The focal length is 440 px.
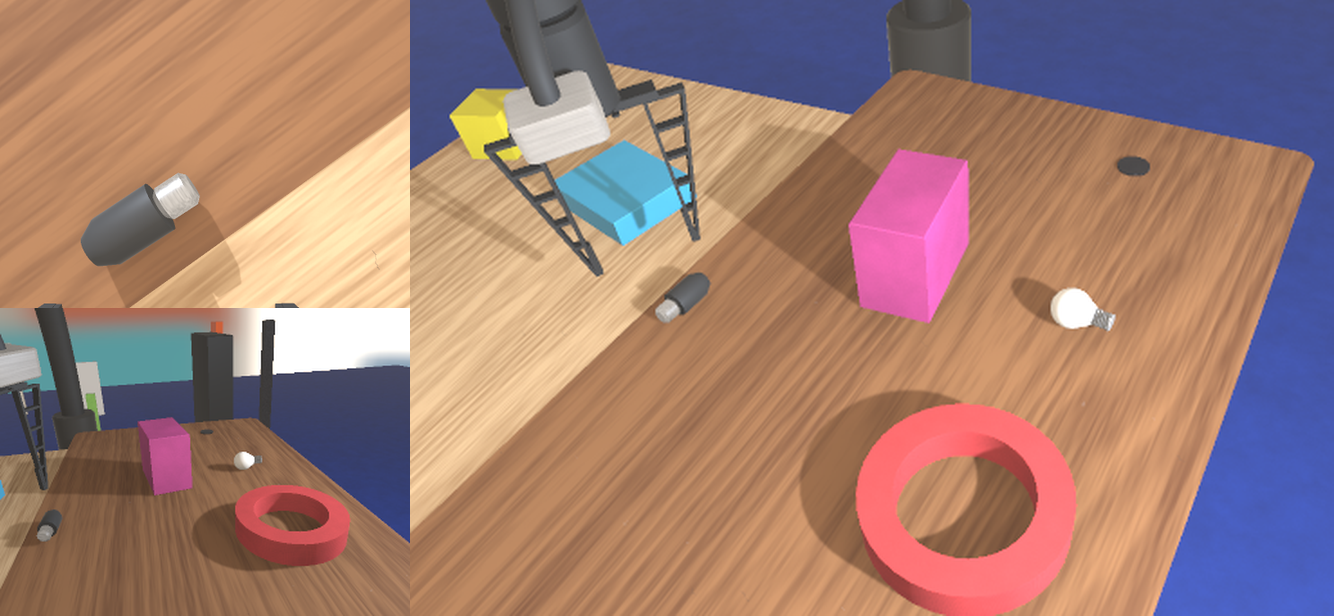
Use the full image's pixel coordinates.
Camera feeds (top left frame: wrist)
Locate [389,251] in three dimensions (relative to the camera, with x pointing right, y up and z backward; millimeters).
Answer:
(69, -37, -167)

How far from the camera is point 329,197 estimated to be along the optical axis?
0.17m

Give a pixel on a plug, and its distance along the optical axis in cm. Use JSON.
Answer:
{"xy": [137, 221], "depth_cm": 14.9}

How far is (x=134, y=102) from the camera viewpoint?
16.7 centimetres

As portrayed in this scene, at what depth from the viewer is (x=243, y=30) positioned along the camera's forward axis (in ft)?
0.54

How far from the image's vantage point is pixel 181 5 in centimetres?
16.6

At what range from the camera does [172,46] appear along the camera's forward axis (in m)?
0.17

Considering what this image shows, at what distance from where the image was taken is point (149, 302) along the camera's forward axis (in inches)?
6.68

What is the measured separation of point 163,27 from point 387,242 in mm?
116

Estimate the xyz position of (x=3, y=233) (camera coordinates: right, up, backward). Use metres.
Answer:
(-0.079, -0.031, -0.170)

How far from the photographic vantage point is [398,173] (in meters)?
0.17

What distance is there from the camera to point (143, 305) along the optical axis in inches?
6.69
